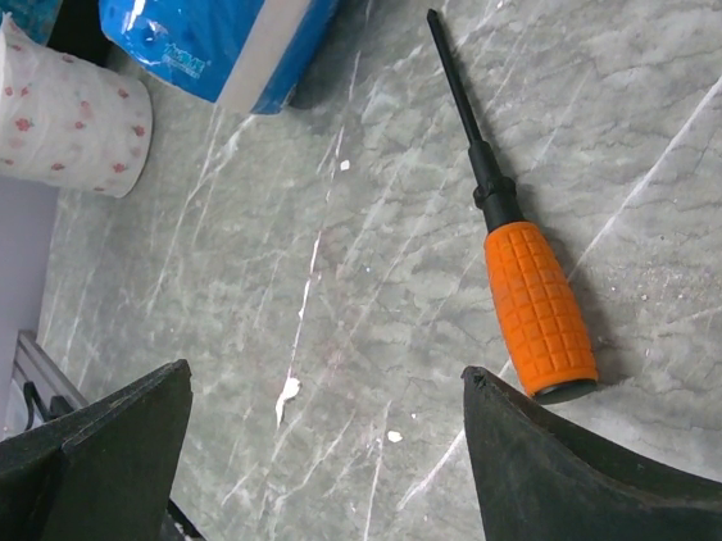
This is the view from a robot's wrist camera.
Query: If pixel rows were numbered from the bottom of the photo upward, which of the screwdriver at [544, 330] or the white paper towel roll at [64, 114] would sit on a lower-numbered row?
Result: The screwdriver
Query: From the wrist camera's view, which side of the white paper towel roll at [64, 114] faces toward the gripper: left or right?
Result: Right
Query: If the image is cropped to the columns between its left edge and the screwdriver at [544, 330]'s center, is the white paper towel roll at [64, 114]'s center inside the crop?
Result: Yes
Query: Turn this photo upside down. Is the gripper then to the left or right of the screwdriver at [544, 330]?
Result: Right
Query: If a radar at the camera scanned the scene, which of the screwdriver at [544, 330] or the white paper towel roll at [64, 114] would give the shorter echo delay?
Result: The screwdriver
